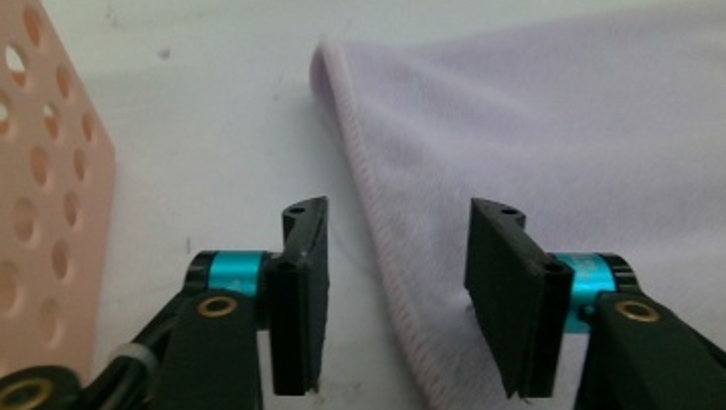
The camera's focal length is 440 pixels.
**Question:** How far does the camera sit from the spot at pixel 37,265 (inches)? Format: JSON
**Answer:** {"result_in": 3.7}

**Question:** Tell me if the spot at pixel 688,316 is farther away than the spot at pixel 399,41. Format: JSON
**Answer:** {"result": false}

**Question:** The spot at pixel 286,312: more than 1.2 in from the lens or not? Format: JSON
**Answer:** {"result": true}

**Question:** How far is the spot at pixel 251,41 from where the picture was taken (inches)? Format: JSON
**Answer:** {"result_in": 7.8}

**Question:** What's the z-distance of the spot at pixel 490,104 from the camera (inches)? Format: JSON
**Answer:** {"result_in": 6.9}

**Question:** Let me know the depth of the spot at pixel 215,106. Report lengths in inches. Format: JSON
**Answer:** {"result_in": 6.7}

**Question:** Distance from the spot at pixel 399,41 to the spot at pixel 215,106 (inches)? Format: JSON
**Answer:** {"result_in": 3.5}

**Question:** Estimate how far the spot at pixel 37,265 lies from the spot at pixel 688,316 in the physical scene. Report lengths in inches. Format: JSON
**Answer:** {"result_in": 6.6}

